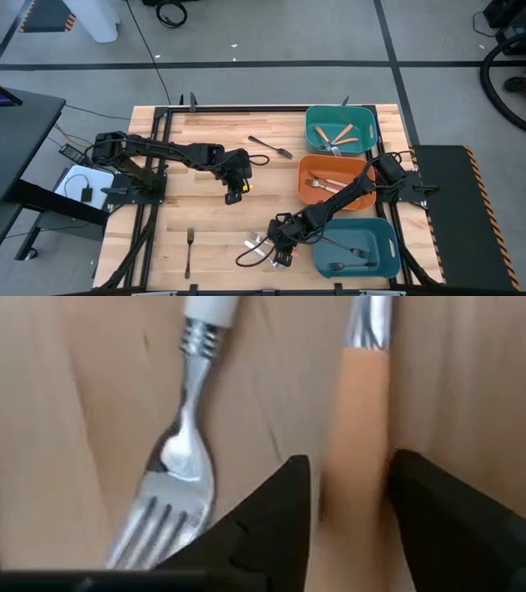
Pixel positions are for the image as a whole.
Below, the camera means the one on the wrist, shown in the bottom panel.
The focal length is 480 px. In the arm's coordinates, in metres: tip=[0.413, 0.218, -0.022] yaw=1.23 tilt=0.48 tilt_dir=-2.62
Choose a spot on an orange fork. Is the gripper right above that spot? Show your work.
Orange fork: pixel (354, 402)
Going straight down, the gripper lands at: (362, 470)
Gap right in the image ≈ 0.005 m
Gap up in the image ≈ 0.017 m
Image right, in the arm's axes = (cos(yaw), sin(yaw)) = (cos(1.23), sin(1.23)) = (0.334, 0.942)
Image up, in the arm's axes = (-sin(yaw), cos(yaw)) = (-0.942, 0.334)
Move = gap right * image right + gap up * image up = 0.005 * (0.334, 0.942) + 0.017 * (-0.942, 0.334) = (-0.014, 0.010) m
Target = tip + move = (0.413, 0.218) + (-0.014, 0.010) = (0.399, 0.228) m
Length of the move = sqrt((-0.014)^2 + 0.010^2) = 0.017 m
Lined up (within 0.02 m)? 0.017 < 0.02, so yes
